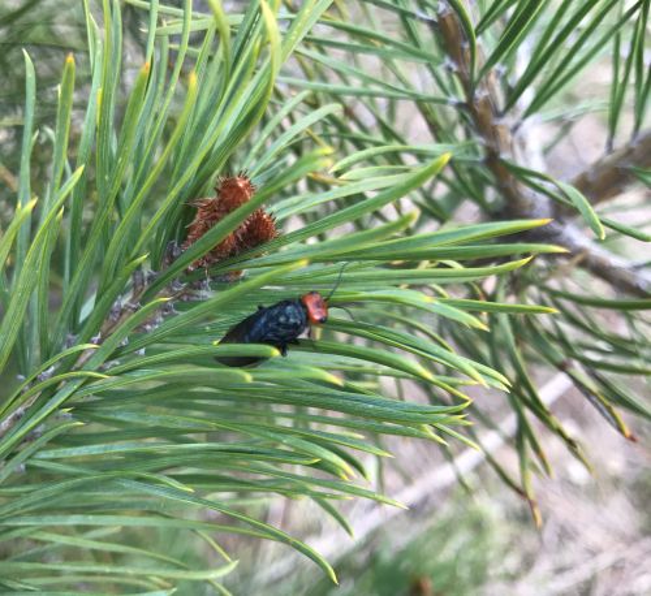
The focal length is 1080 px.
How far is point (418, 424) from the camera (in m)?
0.113
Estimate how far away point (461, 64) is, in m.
0.152
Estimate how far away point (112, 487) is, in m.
0.123
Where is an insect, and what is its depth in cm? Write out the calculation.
Position in the image: (277, 324)
Edge pixels: (215, 358), (343, 272)
Apparent span = sqrt((343 - 215)^2 + (358 - 272)^2) = 154 px
Real span: about 1.6 cm
Depth = focal length * real span / apparent span = 1080 * 1.6 / 154 = 11.2 cm
